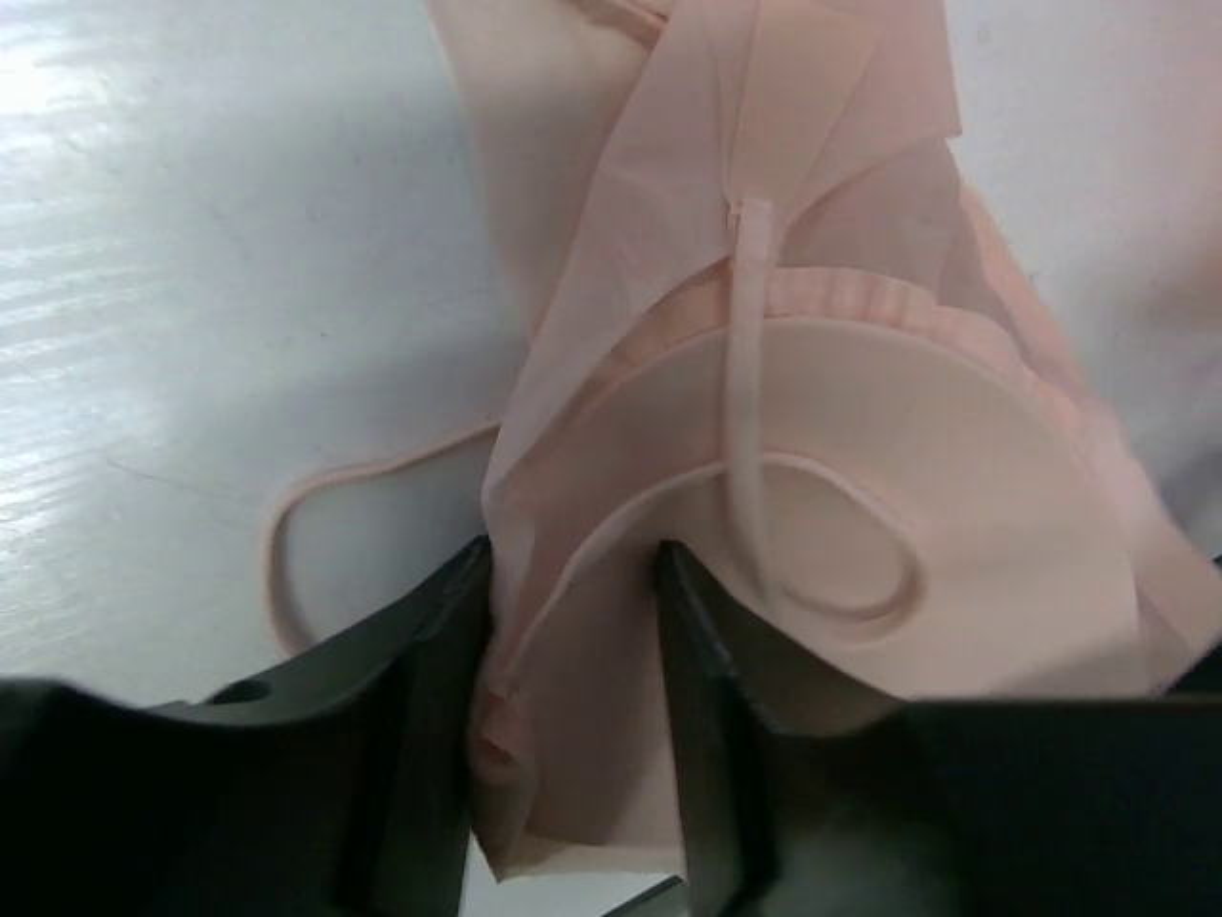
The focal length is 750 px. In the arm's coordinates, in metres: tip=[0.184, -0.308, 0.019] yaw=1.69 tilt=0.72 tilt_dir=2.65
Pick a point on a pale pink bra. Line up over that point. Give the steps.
Pale pink bra: pixel (799, 371)
Where the gripper would land: (578, 552)
Offset right in the picture ≈ 0.031 m
Offset up in the picture ≈ 0.039 m
Picture right, in the arm's axes = (cos(yaw), sin(yaw)) = (cos(1.69), sin(1.69)) = (-0.119, 0.993)
Picture up, in the arm's axes = (-sin(yaw), cos(yaw)) = (-0.993, -0.119)
Move = offset right · picture right + offset up · picture up = 0.031 · (-0.119, 0.993) + 0.039 · (-0.993, -0.119) = (-0.042, 0.026) m
New position = tip + move = (0.184, -0.308) + (-0.042, 0.026) = (0.142, -0.282) m
Length of the move = √((-0.042)² + 0.026²) = 0.049 m
Lined up before moving (within 0.02 m)? 0.049 ≥ 0.02, so no
